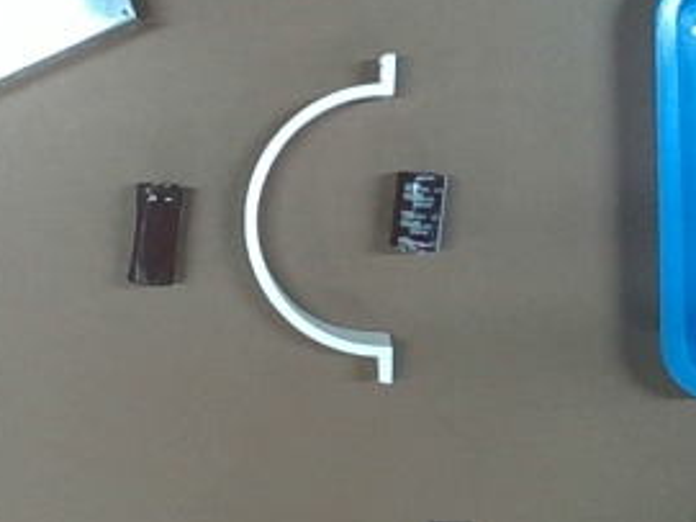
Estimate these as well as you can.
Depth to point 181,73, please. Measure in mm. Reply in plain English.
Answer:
The estimated depth of point 181,73 from the camera is 611 millimetres.
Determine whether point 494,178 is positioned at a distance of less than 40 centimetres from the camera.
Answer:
nope
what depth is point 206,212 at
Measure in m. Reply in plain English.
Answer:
Point 206,212 sits 0.625 metres from the camera.
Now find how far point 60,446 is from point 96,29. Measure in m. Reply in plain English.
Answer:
A straight line from point 96,29 to point 60,446 would be 0.270 metres long.
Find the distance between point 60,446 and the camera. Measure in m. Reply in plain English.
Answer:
The distance between the lens and point 60,446 is 0.638 metres.
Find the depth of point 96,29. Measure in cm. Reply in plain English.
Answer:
Seen from the camera, point 96,29 lies at a depth of 56.5 centimetres.
